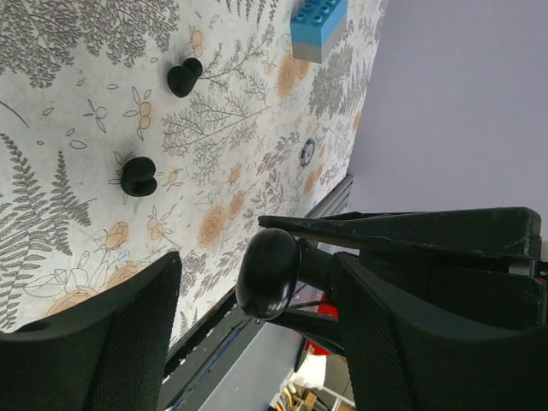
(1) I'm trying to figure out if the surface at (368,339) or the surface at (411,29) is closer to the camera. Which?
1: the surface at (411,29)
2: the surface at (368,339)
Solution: 2
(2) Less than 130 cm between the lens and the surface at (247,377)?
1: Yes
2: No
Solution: 1
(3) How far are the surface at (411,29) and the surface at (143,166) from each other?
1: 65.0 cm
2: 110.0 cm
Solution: 1
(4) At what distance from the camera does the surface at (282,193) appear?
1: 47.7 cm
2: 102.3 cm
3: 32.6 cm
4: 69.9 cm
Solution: 1
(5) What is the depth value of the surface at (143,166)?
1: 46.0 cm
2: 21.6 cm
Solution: 2
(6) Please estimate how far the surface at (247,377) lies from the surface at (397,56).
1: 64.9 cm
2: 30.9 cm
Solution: 1
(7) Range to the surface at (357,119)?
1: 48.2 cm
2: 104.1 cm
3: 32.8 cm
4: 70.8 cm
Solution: 4
